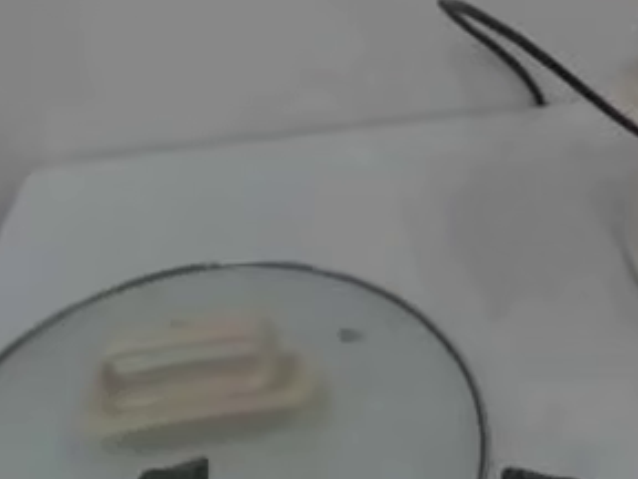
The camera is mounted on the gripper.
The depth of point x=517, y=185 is 55 cm.
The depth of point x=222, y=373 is 34 cm.
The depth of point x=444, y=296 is 44 cm.
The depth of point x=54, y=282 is 48 cm.
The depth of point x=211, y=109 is 62 cm.
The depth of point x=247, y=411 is 36 cm.
